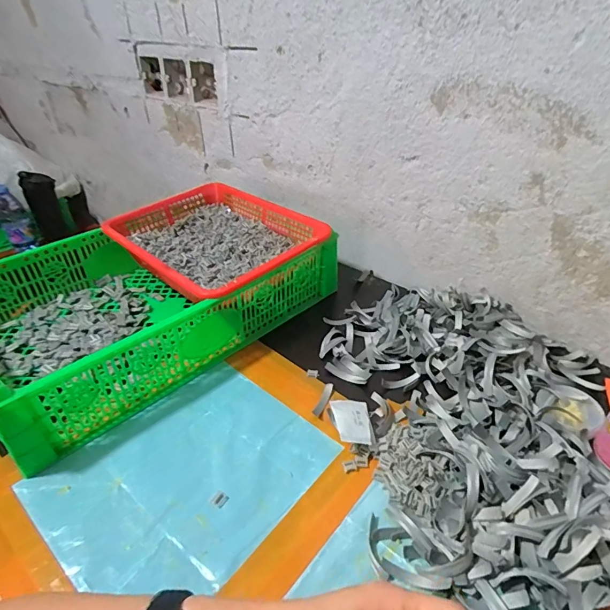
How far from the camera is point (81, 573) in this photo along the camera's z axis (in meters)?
0.344

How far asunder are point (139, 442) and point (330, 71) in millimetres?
555

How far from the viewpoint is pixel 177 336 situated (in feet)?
1.601

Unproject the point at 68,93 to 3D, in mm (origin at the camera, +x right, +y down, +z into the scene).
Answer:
(-634, -566, 1137)

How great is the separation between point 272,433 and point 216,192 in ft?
1.558

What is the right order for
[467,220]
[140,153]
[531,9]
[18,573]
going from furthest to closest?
1. [140,153]
2. [467,220]
3. [531,9]
4. [18,573]

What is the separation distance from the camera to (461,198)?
56.7cm

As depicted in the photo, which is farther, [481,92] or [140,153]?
[140,153]

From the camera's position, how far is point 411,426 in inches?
17.75

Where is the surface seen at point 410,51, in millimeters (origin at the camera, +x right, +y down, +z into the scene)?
(131, -316, 528)

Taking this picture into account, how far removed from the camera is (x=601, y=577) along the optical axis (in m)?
0.317

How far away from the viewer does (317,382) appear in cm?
51.6

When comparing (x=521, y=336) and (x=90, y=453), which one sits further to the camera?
(x=521, y=336)

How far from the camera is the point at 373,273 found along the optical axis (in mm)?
727

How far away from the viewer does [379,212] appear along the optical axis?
0.667m

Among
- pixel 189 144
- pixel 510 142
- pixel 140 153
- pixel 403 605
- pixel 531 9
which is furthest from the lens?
pixel 140 153

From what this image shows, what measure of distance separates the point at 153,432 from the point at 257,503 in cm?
14.2

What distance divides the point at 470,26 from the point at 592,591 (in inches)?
21.51

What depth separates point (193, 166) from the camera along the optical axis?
0.933m

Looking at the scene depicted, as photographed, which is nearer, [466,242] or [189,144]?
[466,242]

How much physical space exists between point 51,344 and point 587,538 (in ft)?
1.958

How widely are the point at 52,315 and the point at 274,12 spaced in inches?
21.59

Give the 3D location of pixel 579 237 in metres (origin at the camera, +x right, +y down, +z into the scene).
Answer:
(0.321, -0.079, 0.497)
